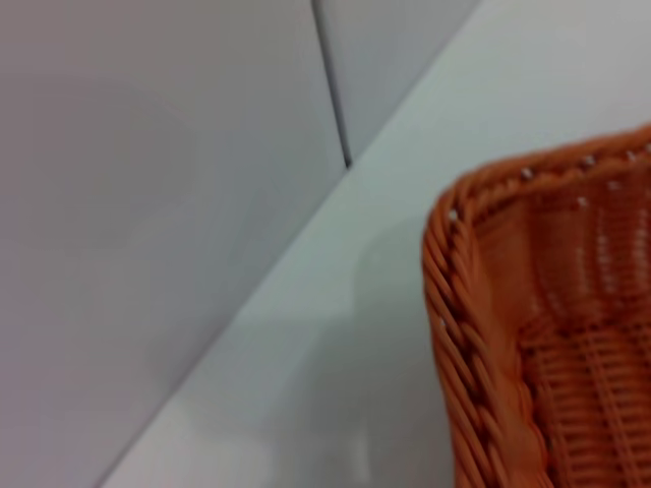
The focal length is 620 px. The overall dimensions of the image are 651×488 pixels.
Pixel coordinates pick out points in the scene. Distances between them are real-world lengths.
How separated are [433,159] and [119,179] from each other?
0.183 metres

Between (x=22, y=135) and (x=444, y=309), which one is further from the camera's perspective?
(x=444, y=309)

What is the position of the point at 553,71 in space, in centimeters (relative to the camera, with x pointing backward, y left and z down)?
(-33.8, -12.7, -9.5)

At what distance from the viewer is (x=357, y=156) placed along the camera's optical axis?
32.3 cm

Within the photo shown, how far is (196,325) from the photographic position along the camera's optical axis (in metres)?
0.266

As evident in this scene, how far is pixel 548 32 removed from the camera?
1.147 ft

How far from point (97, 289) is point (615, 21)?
310 mm

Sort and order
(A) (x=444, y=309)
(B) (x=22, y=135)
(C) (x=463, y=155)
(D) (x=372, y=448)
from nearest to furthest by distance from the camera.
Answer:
1. (B) (x=22, y=135)
2. (A) (x=444, y=309)
3. (D) (x=372, y=448)
4. (C) (x=463, y=155)

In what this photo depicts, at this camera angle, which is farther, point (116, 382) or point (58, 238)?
point (116, 382)

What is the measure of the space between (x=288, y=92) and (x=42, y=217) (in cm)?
10.7

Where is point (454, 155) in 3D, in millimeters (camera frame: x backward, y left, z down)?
(-322, -70, -48)

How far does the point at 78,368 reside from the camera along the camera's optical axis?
0.213 meters

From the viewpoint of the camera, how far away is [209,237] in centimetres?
24.1

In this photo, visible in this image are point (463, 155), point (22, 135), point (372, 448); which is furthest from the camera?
point (463, 155)

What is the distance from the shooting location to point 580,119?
0.321 metres

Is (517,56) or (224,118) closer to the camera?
(224,118)

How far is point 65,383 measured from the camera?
0.211 meters

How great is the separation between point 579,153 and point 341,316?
0.125 meters

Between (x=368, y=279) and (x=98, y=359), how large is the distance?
0.425 ft

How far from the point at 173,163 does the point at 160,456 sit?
0.453 feet

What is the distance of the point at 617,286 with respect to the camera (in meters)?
0.252

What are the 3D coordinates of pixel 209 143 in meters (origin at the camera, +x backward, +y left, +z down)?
(-0.214, 0.038, -0.035)

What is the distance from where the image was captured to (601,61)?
1.104 feet
